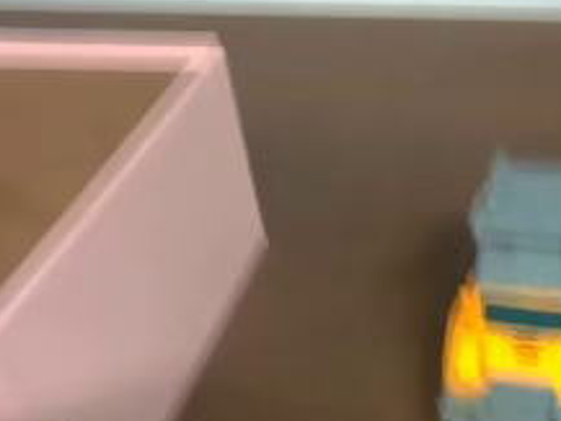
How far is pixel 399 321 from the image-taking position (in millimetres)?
361

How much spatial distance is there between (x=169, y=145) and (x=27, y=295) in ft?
0.30

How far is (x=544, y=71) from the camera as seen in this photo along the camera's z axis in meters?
0.52

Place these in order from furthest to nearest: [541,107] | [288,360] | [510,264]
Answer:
[541,107] > [288,360] > [510,264]

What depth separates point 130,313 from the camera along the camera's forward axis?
30.4cm

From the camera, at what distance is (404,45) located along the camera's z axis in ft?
1.91

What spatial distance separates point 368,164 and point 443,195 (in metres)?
0.05

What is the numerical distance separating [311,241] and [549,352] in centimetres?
16.7

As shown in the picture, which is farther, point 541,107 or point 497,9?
point 497,9

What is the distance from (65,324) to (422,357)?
14.2 cm

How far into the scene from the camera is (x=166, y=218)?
0.32 metres

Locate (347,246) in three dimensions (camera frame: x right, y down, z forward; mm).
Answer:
(34, 17, 409)

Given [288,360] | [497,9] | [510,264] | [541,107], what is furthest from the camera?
[497,9]

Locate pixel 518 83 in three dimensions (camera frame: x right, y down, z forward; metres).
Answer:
(0.151, -0.081, 0.515)

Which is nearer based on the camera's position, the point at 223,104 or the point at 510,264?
the point at 510,264

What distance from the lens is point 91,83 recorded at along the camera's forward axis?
1.284 ft

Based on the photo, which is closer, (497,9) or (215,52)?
(215,52)

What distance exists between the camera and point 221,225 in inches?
14.59

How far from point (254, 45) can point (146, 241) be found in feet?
1.09

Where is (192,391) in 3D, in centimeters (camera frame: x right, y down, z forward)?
(-3.2, 7.1, 35.0)

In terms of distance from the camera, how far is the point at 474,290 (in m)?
0.29

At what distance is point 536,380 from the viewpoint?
26.6 centimetres

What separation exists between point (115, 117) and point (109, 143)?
0.02m
